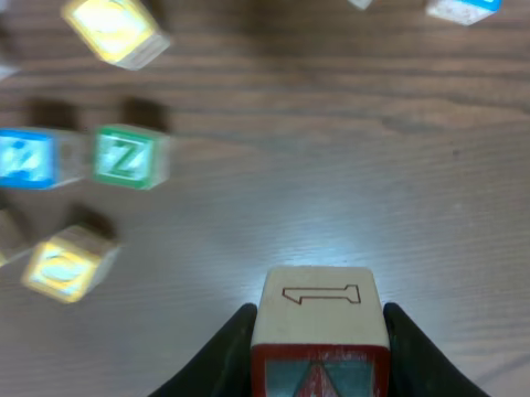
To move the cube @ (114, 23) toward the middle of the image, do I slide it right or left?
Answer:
right
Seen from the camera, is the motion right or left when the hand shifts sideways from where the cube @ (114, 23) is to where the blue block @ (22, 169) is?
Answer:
left
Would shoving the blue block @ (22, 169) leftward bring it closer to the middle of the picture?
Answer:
no
